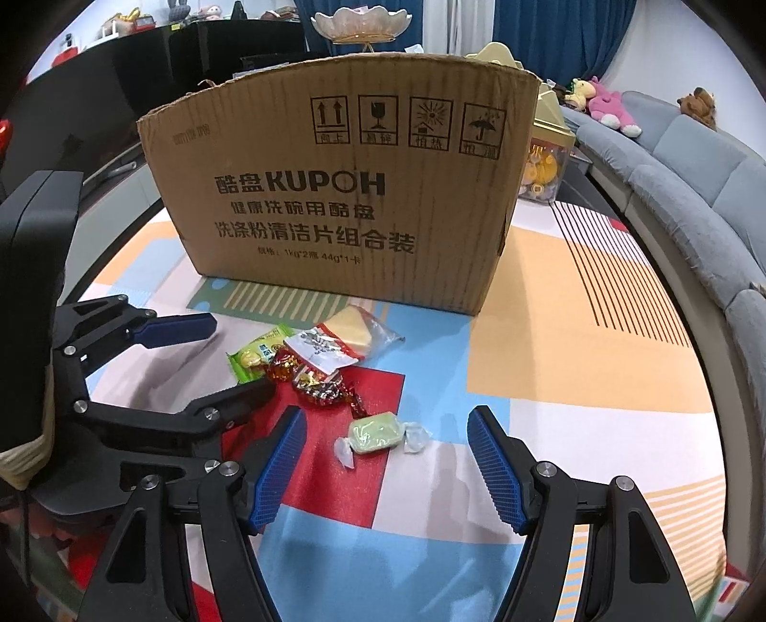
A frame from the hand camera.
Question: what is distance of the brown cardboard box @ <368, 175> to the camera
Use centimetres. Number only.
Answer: 12.7

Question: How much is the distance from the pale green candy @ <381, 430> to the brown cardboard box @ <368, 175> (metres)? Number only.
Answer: 0.124

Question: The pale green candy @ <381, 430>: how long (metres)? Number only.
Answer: 0.028

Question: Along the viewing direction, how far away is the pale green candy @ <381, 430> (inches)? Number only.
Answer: 5.5

